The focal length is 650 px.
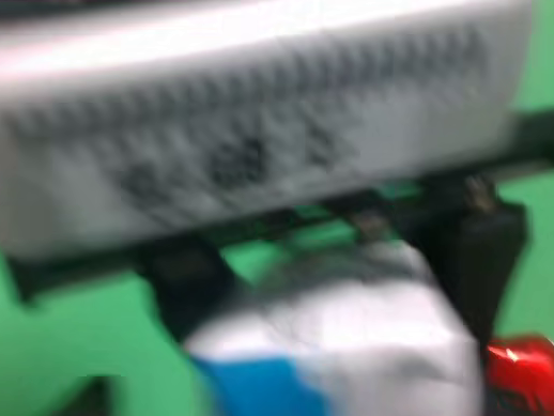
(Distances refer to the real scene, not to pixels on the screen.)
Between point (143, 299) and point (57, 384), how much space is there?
0.071m

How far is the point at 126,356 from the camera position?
401mm

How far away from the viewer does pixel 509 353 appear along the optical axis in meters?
0.368

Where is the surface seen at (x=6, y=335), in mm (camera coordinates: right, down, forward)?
(-165, 78, 394)

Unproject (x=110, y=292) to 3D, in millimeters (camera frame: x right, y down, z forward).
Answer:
(-106, 54, 413)

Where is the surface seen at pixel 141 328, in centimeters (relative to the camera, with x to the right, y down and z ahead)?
(-8.5, 7.6, 40.8)

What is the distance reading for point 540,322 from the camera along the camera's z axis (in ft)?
1.432

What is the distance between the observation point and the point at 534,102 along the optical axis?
1.689ft

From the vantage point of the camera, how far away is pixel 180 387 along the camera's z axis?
401mm

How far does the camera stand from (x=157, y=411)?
39.5cm

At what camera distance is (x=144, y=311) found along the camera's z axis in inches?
16.19

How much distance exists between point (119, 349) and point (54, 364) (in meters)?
0.039

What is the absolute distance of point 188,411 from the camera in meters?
0.399

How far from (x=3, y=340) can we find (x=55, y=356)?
0.106ft

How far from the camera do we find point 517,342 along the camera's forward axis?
1.240 ft
